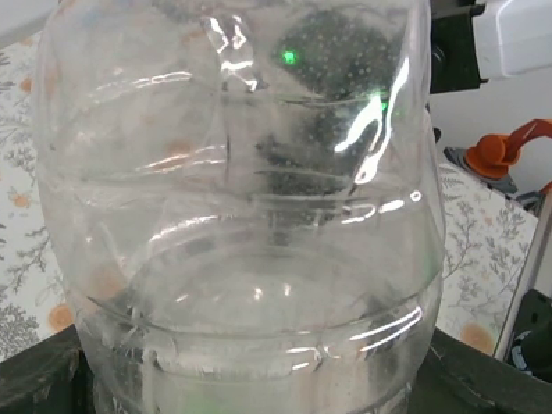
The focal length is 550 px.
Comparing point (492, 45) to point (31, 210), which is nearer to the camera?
point (492, 45)

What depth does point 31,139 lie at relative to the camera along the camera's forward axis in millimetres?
609

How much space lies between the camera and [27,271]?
506 millimetres

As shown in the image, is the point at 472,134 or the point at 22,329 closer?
the point at 22,329

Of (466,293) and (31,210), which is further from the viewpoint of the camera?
(466,293)

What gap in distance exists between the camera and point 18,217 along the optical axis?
540mm

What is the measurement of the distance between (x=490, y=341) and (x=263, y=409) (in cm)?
57.4

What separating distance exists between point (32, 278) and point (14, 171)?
5.46 inches

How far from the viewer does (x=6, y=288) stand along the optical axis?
0.489 m

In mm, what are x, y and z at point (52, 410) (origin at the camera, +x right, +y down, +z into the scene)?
(-34, 31, 80)

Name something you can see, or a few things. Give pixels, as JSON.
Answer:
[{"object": "unlabelled clear bottle", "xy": [244, 245]}]

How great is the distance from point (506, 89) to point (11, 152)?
0.641 m

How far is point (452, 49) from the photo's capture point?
0.392 metres

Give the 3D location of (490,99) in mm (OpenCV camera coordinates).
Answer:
(301, -151, 785)

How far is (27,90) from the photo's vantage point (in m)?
0.660

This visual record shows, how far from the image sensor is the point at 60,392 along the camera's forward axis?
8.4 centimetres

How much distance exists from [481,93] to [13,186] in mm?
625

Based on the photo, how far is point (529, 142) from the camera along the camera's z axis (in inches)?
31.19
